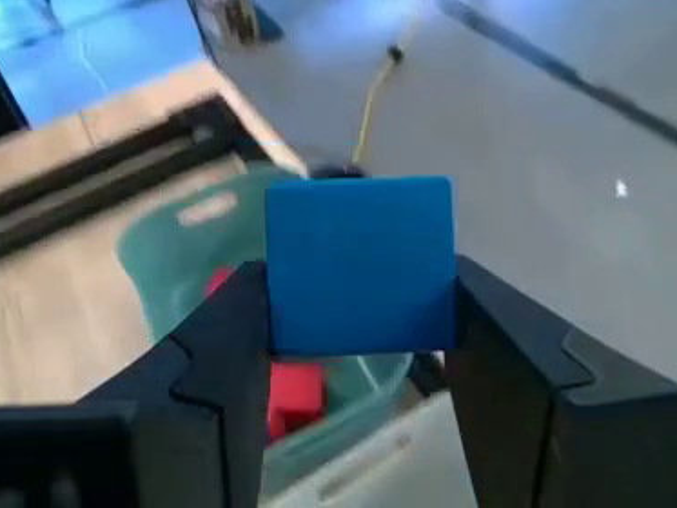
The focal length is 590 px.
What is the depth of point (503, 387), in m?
0.07
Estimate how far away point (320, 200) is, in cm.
9.1
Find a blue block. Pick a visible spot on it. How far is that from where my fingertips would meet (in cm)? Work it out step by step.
Where the fingertips would meet: pixel (353, 283), depth ≈ 10.9 cm
Blue block: pixel (360, 263), depth ≈ 9.0 cm
Ahead = object depth − fingertip depth = 9.0 − 10.9 = -1.9 cm
Right of the fingertips ≈ -0.1 cm
Down from the fingertips ≈ -0.6 cm
Straight-line distance = √(ahead² + right² + down²) = √((-1.9)² + (-0.1)² + (-0.6)²) = 2.0 cm
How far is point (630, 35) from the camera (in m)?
2.10
